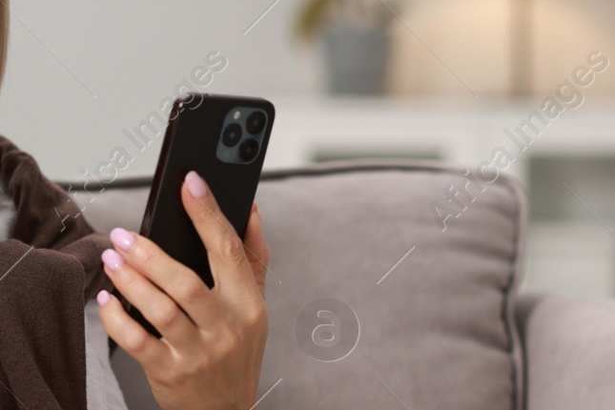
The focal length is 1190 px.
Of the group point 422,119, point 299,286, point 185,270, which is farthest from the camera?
point 422,119

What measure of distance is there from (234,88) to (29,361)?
2.16m

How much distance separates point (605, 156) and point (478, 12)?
0.51m

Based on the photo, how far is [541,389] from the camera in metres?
1.28

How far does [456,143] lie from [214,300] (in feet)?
6.26

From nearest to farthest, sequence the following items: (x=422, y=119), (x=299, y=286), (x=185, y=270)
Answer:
(x=185, y=270)
(x=299, y=286)
(x=422, y=119)

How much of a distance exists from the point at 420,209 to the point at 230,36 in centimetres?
175

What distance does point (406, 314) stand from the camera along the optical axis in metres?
1.26

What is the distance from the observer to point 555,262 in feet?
9.34

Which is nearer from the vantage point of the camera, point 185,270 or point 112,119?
point 185,270

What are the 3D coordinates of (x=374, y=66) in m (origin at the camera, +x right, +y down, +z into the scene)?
(0.16, -0.33, 2.88)

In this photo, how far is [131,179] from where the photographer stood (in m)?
1.28

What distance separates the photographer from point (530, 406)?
50.8 inches

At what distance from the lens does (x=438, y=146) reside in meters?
2.75

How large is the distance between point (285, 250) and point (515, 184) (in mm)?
294

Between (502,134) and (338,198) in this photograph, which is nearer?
(338,198)

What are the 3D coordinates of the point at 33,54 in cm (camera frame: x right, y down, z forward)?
(-65, -35, 274)

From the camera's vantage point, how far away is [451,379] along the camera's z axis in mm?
1246

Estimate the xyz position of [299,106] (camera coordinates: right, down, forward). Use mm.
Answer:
(-19, -229, 2759)

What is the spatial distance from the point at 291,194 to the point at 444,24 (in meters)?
1.95

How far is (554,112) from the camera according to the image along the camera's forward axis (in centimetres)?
284

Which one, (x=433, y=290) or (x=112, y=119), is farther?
(x=112, y=119)

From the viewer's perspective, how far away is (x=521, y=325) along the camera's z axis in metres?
1.36
